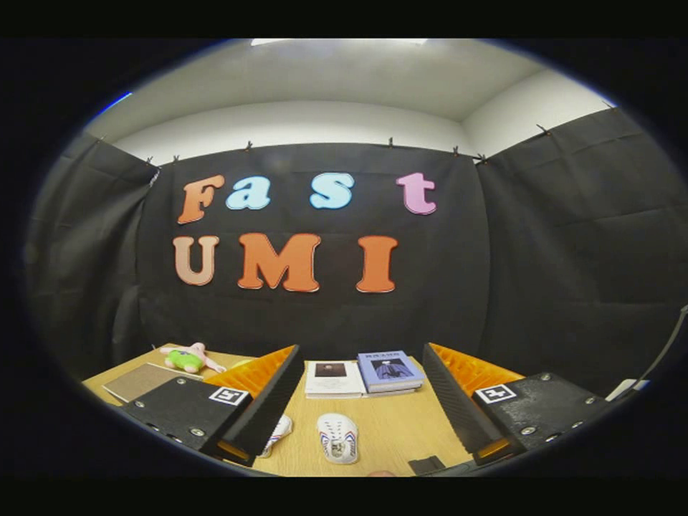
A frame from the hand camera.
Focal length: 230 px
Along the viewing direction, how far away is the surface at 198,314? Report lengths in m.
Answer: 0.941
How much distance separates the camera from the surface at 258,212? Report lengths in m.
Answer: 1.010
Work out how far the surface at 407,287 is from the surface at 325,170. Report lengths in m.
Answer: 0.728
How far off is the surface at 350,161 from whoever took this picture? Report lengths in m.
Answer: 1.059
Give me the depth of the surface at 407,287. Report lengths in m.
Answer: 0.986
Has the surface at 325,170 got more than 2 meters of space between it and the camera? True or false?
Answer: false
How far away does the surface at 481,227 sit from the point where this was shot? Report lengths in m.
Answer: 1.013
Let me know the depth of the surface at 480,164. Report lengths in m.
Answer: 1.110
